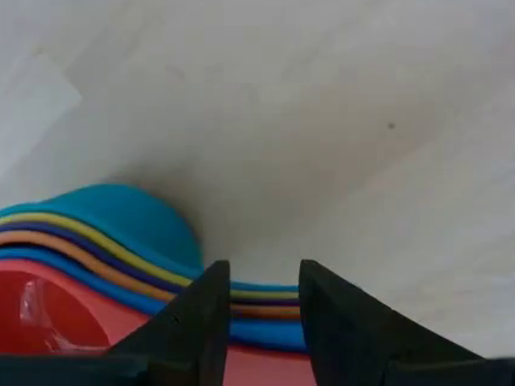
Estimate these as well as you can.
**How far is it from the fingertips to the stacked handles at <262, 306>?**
The stacked handles at <262, 306> lies roughly 0.8 centimetres from the fingertips.

